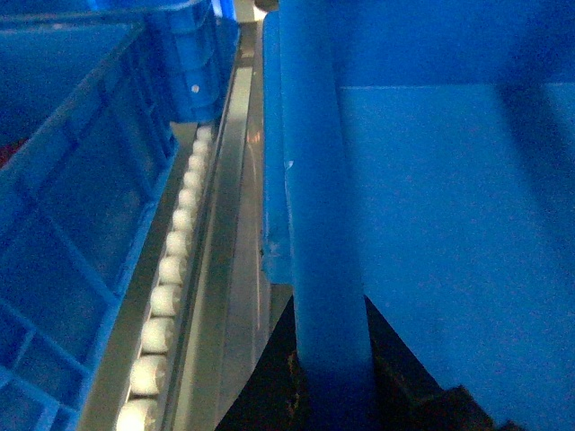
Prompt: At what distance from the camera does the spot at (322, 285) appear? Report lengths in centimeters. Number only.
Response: 7.6

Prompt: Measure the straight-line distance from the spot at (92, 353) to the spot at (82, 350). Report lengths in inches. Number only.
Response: 0.4

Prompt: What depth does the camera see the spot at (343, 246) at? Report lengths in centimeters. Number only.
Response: 7.7

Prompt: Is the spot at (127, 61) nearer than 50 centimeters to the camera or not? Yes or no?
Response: Yes

